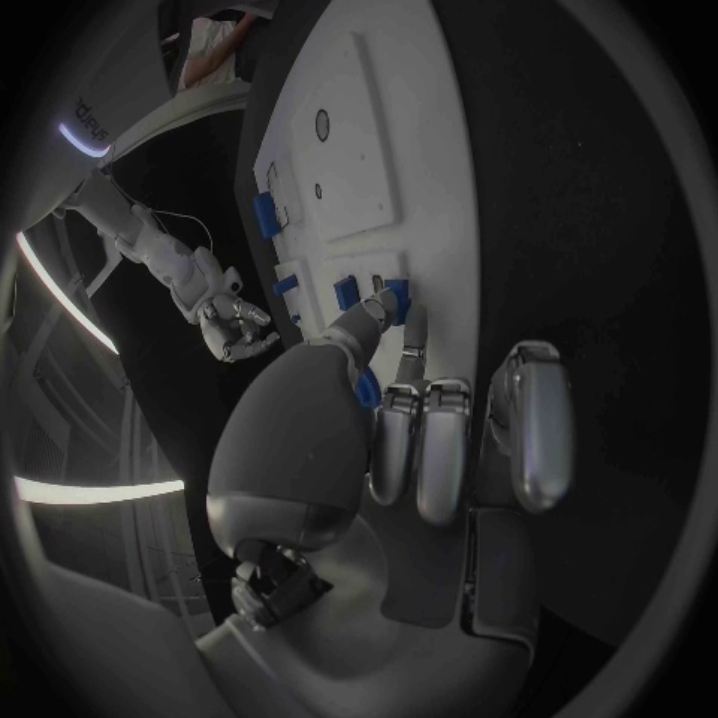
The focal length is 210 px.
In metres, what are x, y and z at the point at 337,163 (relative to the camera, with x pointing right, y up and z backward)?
(-0.019, 0.122, -0.130)

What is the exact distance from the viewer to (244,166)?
0.35 metres

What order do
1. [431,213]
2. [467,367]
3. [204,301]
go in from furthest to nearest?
[204,301] > [467,367] > [431,213]

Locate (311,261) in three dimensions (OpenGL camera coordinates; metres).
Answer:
(-0.065, 0.103, -0.250)

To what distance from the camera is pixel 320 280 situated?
252 mm

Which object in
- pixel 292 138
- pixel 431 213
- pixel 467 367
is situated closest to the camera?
pixel 431 213

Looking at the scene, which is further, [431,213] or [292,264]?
[292,264]

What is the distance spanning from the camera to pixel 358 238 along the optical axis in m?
0.16

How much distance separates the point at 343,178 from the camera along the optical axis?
0.434 feet

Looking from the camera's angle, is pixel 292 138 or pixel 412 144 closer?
pixel 412 144

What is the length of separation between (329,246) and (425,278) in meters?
0.12

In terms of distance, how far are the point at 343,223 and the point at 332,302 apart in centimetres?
10.0

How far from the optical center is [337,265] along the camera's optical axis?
191 millimetres

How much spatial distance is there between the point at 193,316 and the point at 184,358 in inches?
30.71

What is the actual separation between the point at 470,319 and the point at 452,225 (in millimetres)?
46

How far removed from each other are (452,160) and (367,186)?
6.0 cm

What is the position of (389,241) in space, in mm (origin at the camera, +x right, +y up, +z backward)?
(21, 69, -139)

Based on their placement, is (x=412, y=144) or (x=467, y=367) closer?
(x=412, y=144)

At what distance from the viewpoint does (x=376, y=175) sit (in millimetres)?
110

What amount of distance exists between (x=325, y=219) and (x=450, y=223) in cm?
12.3

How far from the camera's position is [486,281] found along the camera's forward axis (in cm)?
10.1

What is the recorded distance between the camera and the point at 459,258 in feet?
0.34

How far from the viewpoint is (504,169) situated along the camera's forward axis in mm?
66
